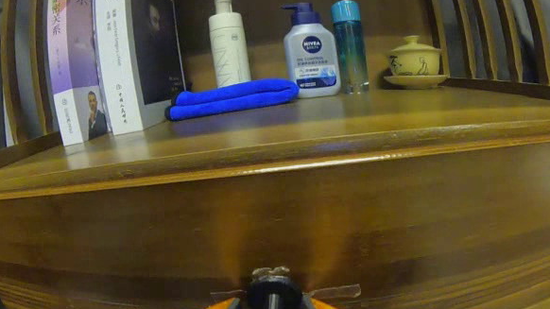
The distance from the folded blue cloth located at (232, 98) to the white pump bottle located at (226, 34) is 10.9 centimeters.
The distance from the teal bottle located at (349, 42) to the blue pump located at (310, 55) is 5.7 centimeters.
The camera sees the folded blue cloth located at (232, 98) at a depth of 31.4 centimeters.
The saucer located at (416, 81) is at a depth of 36.0 centimeters.
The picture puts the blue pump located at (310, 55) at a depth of 34.6 centimeters.
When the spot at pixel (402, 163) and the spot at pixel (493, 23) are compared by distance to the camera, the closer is the spot at pixel (402, 163).
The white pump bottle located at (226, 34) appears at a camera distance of 34.9 centimeters.
